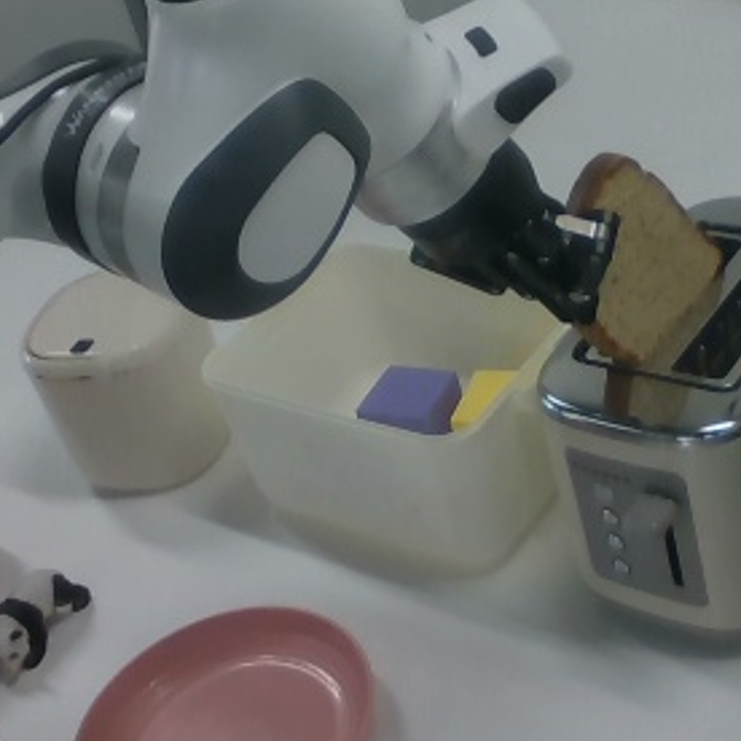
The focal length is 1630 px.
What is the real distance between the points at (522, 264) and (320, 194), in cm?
19.5
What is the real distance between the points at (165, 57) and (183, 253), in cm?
8.3
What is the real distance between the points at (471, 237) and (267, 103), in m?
0.170
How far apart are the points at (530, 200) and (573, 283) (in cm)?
8.8
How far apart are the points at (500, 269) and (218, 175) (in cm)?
25.3
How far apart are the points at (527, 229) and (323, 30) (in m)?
0.199
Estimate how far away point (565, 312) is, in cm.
95.4
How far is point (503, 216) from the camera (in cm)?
82.5
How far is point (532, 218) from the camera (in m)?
0.843
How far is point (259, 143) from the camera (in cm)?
68.4
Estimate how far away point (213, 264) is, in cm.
68.8
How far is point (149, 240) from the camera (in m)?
0.689
